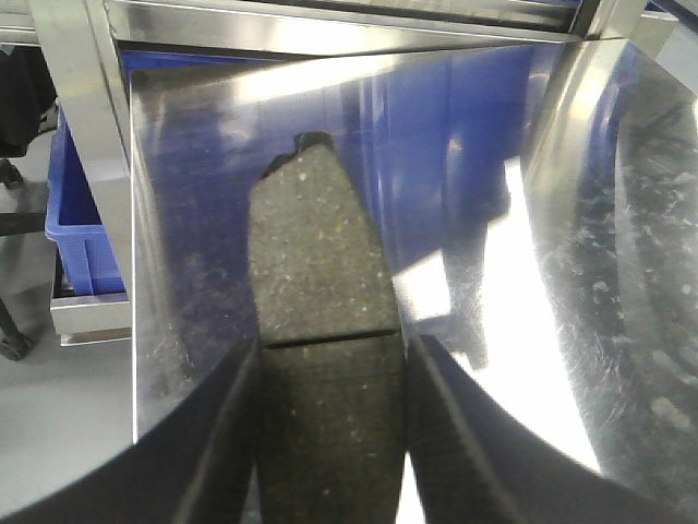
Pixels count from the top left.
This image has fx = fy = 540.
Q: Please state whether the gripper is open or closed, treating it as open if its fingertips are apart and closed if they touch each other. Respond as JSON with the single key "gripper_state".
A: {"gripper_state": "open"}
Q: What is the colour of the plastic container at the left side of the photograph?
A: Blue
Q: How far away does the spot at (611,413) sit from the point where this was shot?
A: 31.1 cm
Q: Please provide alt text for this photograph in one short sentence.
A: A dark, speckled object lies ahead of a robotic gripper above a reflective metal surface.
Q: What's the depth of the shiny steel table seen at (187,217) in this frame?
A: 41.5 cm
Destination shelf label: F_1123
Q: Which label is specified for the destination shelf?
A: The destination shelf label is F_1123.
